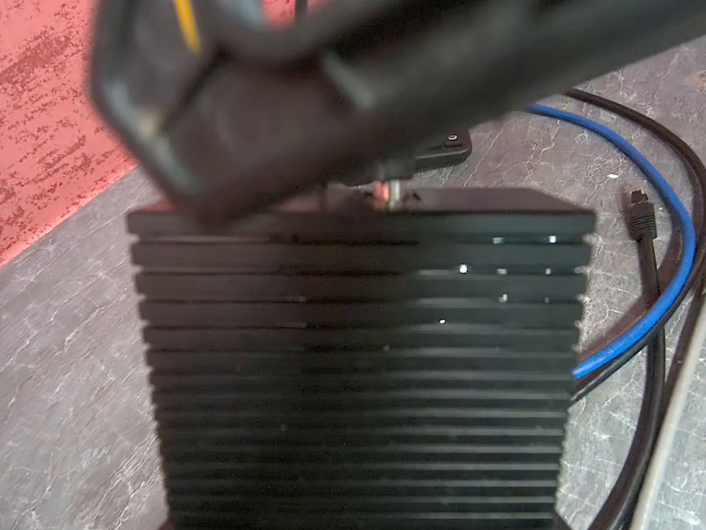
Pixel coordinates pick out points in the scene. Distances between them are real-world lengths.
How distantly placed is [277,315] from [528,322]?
0.04m

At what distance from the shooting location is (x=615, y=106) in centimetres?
35.2

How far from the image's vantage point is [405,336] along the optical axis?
0.06 m

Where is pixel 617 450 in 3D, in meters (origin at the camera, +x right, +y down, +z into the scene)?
(0.126, 0.082, 0.207)

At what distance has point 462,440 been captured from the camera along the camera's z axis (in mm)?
67

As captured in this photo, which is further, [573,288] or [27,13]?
[27,13]

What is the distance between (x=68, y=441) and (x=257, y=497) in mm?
292

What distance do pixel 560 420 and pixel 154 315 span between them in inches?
2.45

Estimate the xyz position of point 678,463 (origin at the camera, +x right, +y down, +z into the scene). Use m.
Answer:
(0.148, 0.084, 0.198)

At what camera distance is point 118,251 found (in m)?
0.41

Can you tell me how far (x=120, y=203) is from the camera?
18.18 inches

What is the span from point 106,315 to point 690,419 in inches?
15.54

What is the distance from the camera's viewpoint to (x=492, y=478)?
0.223 feet

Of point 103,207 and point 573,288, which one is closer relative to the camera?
point 573,288

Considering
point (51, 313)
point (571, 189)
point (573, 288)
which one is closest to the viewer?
point (573, 288)

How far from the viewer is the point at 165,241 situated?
0.06 m

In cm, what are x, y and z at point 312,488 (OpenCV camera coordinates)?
(-0.6, 3.3, 6.9)

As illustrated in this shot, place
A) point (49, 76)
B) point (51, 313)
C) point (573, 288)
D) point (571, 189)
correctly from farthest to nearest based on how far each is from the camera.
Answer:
point (49, 76), point (51, 313), point (571, 189), point (573, 288)

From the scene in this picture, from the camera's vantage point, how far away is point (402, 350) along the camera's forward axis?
0.211 feet

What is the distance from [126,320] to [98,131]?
249 millimetres

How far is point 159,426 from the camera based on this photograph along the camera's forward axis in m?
0.07

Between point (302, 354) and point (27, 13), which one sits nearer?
point (302, 354)
